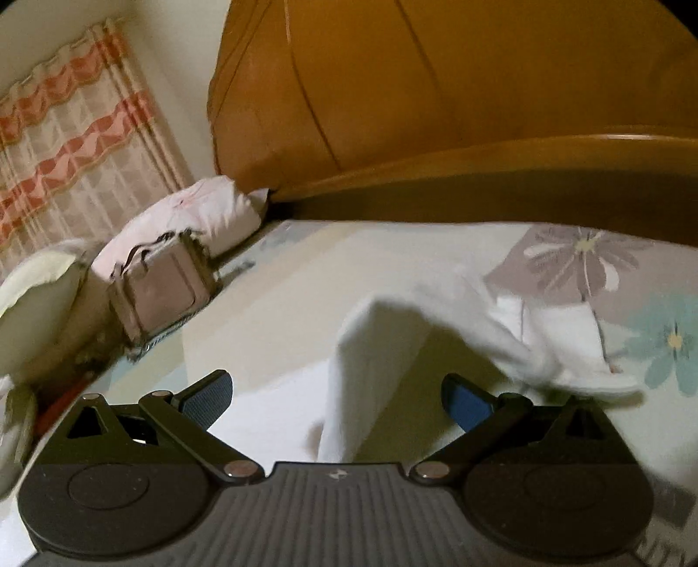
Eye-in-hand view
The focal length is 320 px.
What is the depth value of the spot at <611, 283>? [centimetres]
13.2 centimetres, roughly.

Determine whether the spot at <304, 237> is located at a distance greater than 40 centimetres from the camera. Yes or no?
Yes.

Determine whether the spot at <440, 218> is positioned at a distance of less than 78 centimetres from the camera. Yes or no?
Yes.

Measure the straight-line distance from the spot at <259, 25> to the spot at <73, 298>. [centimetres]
~68.3 centimetres

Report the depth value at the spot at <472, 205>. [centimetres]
28.6 centimetres, roughly.

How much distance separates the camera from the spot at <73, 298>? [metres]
Around 0.505 metres.

